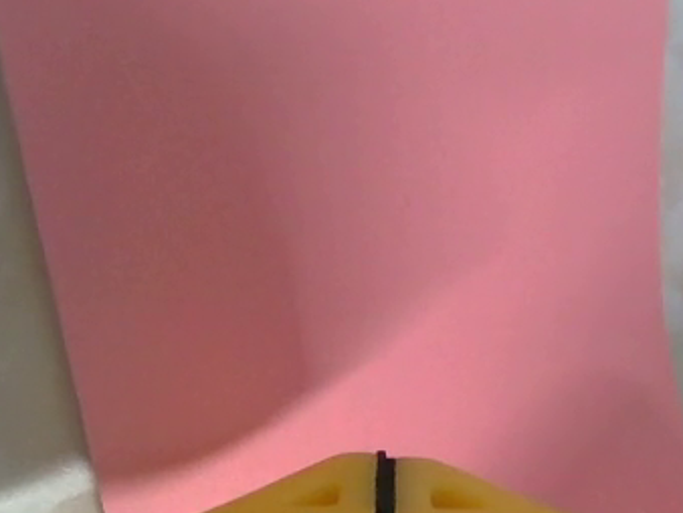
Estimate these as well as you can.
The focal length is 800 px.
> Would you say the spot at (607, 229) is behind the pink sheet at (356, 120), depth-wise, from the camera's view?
yes
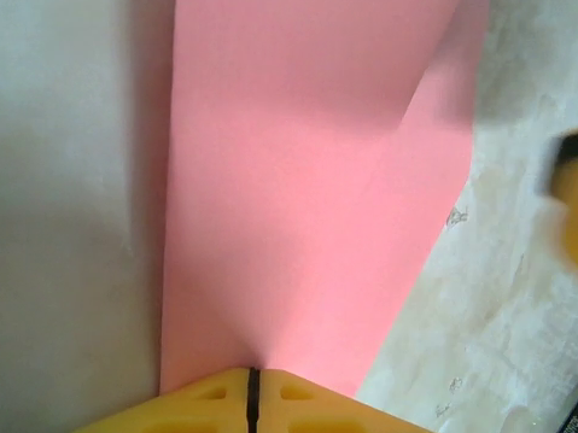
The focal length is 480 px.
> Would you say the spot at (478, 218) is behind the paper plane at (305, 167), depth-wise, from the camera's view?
yes
